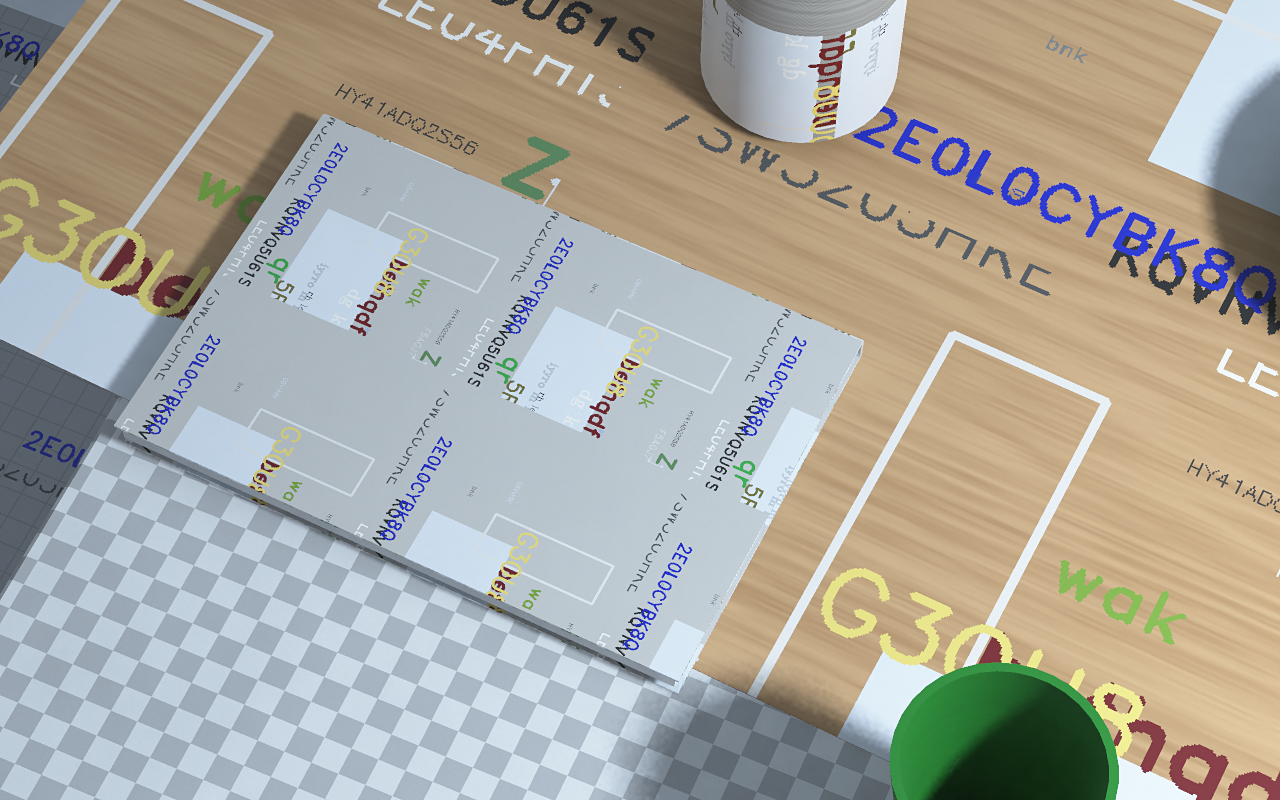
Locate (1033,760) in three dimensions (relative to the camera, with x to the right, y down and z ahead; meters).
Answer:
(0.124, 0.114, 1.014)

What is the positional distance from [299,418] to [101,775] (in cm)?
14.2

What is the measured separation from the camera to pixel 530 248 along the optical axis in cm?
114.4

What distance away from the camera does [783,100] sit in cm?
115.3

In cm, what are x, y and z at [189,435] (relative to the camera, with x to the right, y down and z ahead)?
(-15.5, 1.2, 110.4)

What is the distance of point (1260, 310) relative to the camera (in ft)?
3.761

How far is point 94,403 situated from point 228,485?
85.9 centimetres

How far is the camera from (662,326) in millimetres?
1128

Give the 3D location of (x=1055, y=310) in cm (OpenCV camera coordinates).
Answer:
(14.8, -3.2, 114.5)

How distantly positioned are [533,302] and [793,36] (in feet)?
0.427

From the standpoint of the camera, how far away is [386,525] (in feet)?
3.566

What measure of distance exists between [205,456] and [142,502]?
0.027 m

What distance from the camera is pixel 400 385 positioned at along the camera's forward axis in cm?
111.5

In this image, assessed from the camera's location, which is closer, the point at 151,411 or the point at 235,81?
the point at 151,411

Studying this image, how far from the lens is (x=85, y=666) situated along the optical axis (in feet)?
3.514

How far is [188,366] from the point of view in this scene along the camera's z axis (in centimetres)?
111.8

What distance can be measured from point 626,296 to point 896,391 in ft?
0.331

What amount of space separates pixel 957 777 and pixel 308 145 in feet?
1.105

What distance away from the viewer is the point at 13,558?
6.195 ft
